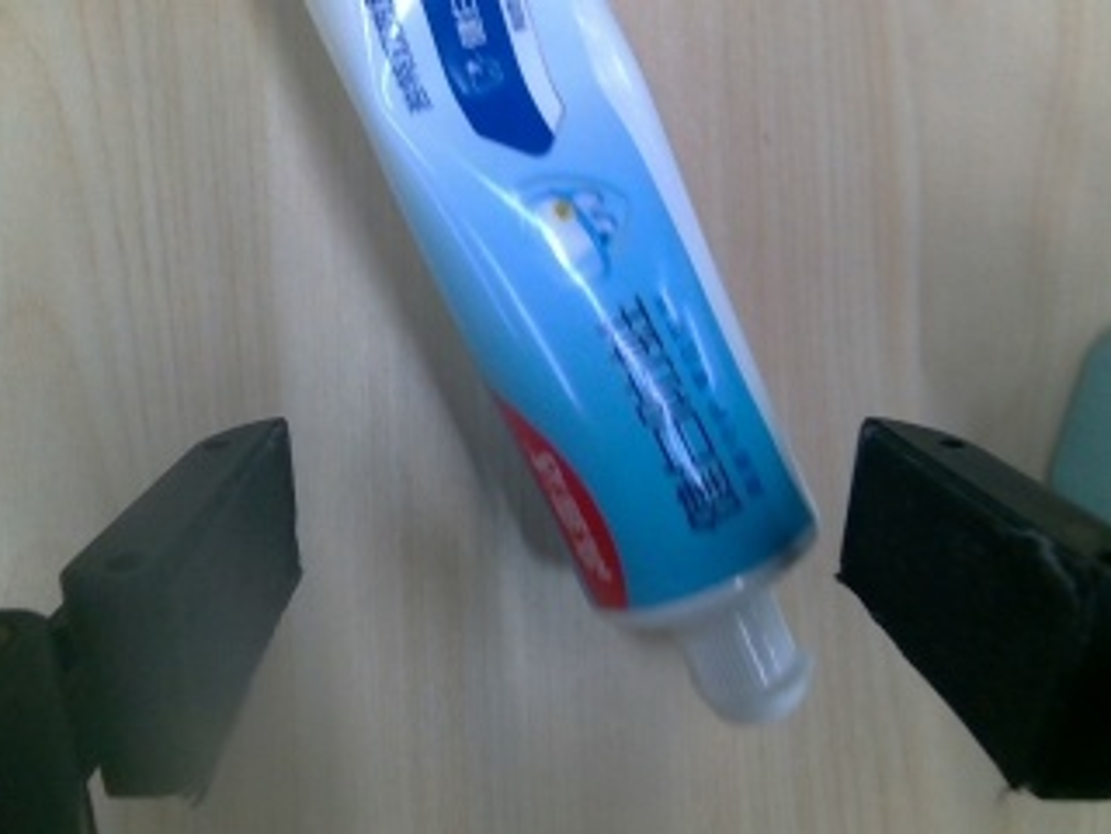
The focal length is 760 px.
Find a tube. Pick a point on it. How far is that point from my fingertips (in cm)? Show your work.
Where the fingertips would meet: pixel (561, 460), depth ≈ 11.2 cm
Tube: pixel (585, 328), depth ≈ 9.9 cm
Forward = object depth - fingertip depth = 9.9 - 11.2 = -1.3 cm
Right of the fingertips ≈ 0.2 cm
Down from the fingertips ≈ -1.8 cm
Distance = sqrt(forward^2 + right^2 + down^2) = sqrt((-1.3)^2 + 0.2^2 + (-1.8)^2) = 2.2 cm
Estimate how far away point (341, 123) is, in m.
0.126
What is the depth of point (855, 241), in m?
0.146
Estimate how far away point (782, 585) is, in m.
0.146
